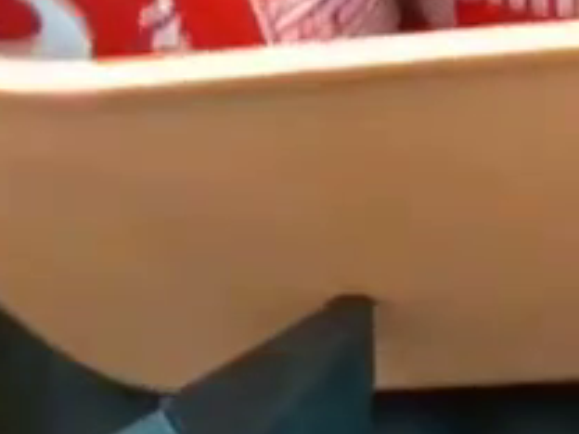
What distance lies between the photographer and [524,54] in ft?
0.235

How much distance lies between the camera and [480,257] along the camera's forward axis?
0.099 metres

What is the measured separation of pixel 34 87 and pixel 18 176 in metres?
0.016

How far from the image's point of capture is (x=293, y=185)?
9.2cm

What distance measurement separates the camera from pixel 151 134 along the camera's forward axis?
0.290 ft

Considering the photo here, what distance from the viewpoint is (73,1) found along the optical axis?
0.102m

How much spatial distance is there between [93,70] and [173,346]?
55 millimetres

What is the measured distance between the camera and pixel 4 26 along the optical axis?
10.5 cm

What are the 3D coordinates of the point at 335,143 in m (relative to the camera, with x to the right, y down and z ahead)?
(0.005, -0.007, 0.085)

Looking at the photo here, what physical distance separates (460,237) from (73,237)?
4.3 centimetres

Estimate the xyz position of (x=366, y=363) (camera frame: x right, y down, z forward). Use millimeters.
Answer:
(9, 16, 101)

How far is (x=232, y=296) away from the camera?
0.115 meters

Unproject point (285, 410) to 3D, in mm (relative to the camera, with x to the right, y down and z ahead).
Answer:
(0, 16, 79)

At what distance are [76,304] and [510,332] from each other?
5.5cm

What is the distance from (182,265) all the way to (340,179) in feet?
0.090

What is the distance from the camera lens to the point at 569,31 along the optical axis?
71 mm

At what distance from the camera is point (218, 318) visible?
120mm
